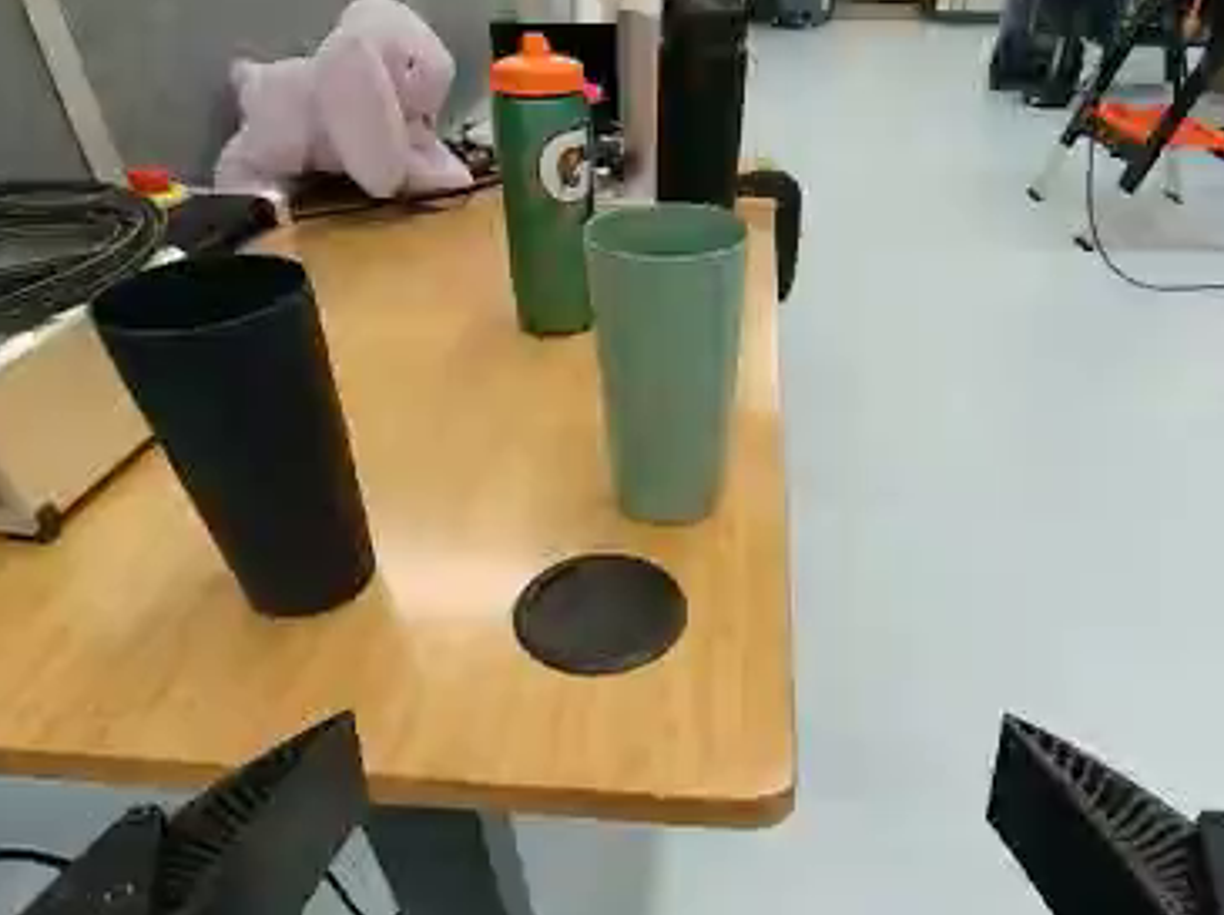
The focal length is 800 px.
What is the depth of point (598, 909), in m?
0.956
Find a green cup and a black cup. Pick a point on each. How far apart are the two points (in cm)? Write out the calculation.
Green cup: at (669, 266), depth ≈ 38.2 cm
Black cup: at (216, 343), depth ≈ 32.3 cm
Offset in the image plane ≈ 18.9 cm
Depth offset = 38.2 - 32.3 = 5.9 cm
Straight-line distance = √(offset in the image plane² + depth offset²) = √(18.9² + 5.9²) = 19.8 cm
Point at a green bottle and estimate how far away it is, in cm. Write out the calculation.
Pixel: (541, 115)
Edges: (504, 186), (588, 182)
Span in the image = √((588 - 504)² + (186 - 182)²) = 84 px
Actual span ≈ 6.6 cm
Depth = focal length · actual span / span in the image = 800 · 6.6 / 84 = 62.9 cm
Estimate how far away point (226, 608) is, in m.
0.434
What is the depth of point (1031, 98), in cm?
494.3
